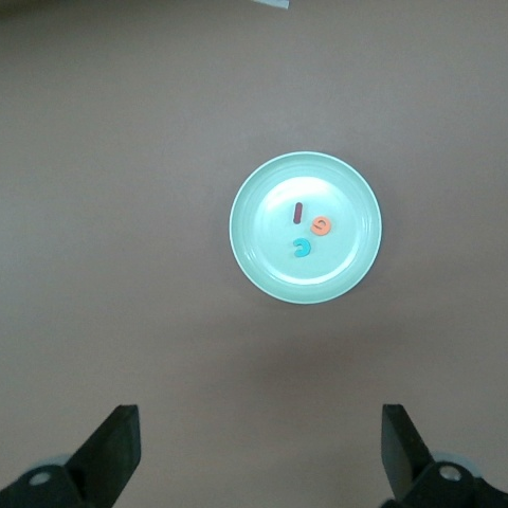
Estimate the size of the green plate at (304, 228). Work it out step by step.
Physical size ≈ 19.5 cm
Opposite edges: (305, 152), (305, 303)
Apparent size = 303 - 152 = 151 px
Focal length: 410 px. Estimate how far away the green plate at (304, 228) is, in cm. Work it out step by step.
Depth = focal length · physical size / apparent size = 410 · 19.5 / 151 = 52.9 cm
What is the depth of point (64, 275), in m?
0.573
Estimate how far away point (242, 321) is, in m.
0.571
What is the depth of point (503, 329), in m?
0.560
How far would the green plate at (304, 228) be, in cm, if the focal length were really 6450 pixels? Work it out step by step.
Depth = focal length · physical size / apparent size = 6450 · 19.5 / 151 = 832.9 cm
